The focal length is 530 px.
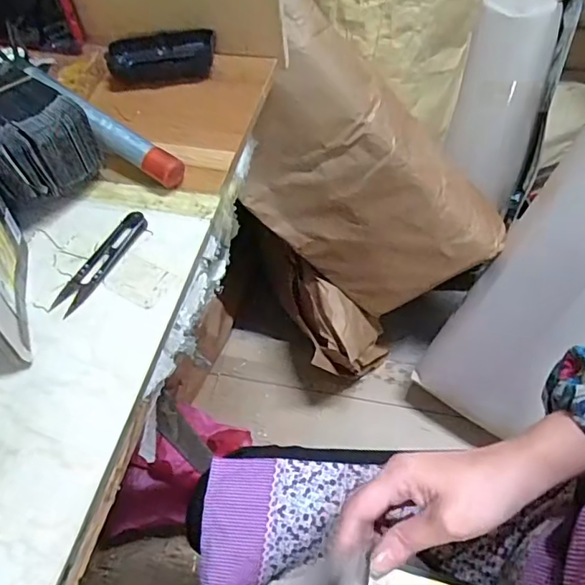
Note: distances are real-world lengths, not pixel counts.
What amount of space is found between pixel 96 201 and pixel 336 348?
0.534 metres

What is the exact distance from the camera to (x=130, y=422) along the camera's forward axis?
0.359 meters

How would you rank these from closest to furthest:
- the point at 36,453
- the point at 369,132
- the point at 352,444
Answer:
the point at 36,453 → the point at 369,132 → the point at 352,444

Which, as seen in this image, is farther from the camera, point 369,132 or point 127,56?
point 369,132

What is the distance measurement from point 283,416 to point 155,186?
0.674 metres

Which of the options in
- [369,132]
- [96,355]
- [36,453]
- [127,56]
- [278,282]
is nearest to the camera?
[36,453]

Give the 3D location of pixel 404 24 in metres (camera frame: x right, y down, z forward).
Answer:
(0.165, -0.393, 0.775)

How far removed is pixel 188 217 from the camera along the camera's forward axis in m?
0.439

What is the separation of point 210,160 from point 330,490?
309 mm

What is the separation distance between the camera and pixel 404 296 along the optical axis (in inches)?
36.63

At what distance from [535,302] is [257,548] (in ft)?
1.911

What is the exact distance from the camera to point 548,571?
13.64 inches

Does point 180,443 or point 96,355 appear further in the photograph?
point 180,443

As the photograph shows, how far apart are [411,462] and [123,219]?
29.2 centimetres

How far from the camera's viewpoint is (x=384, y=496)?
1.060 ft

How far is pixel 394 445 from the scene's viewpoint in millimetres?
992

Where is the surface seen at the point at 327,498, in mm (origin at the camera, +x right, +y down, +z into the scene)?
(30, 176, 451)

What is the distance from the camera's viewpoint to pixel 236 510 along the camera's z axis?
46.0cm

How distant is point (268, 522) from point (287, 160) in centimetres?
51.0

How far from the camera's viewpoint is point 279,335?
3.807 feet

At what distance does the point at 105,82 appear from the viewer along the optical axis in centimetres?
53.9

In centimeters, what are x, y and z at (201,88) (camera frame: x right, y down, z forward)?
(-9.1, -20.3, 52.4)

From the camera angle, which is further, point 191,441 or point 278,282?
point 278,282
